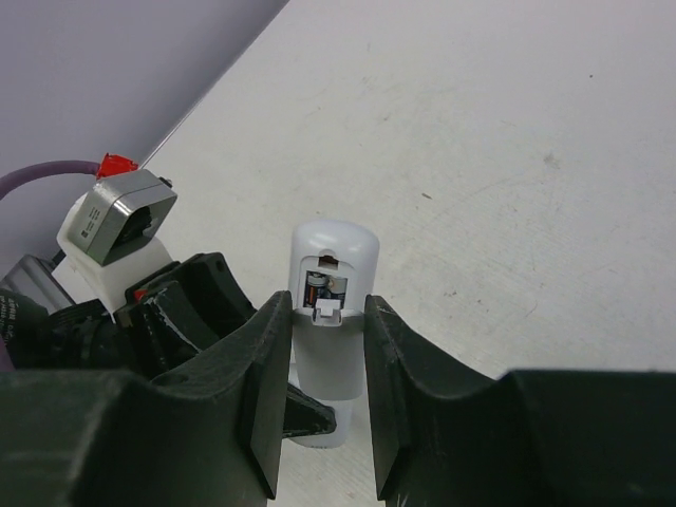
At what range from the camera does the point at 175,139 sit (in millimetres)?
616

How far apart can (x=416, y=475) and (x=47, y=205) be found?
27.30 inches

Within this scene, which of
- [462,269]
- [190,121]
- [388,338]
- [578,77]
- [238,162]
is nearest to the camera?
[388,338]

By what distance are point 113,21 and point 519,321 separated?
616 millimetres

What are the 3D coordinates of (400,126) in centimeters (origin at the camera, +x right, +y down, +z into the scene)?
(7.8, -15.1, 49.7)

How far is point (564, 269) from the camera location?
1.230 feet

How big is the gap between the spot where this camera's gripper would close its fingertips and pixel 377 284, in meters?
0.28

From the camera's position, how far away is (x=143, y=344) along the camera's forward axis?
220mm

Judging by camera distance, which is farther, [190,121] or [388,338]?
[190,121]

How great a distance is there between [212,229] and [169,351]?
320 mm

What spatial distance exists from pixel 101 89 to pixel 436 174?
47.7 centimetres

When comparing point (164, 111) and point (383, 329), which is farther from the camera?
point (164, 111)

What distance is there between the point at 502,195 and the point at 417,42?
0.26 metres

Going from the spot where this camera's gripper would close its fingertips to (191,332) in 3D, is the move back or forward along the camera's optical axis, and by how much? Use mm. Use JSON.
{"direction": "forward", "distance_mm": 72}

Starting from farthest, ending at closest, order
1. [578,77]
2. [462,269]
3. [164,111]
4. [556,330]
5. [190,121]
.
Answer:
[164,111] > [190,121] > [578,77] > [462,269] > [556,330]

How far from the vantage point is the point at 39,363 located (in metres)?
0.23

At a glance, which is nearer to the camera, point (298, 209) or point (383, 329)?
point (383, 329)

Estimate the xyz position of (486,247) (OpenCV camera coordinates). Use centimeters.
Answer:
(14.7, -0.4, 40.6)

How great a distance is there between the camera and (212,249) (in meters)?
0.51

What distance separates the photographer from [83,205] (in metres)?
0.21

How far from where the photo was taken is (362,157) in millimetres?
496

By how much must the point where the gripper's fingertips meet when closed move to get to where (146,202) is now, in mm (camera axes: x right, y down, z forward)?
(-96, -45, 66)

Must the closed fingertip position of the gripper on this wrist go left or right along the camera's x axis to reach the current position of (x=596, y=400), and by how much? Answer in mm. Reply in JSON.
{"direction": "right", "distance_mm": 24}

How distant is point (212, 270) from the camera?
25.5 cm

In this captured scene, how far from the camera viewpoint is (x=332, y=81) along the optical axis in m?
0.56

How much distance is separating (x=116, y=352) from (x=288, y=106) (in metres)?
0.43

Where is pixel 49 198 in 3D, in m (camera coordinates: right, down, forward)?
(-0.413, -0.078, 0.593)
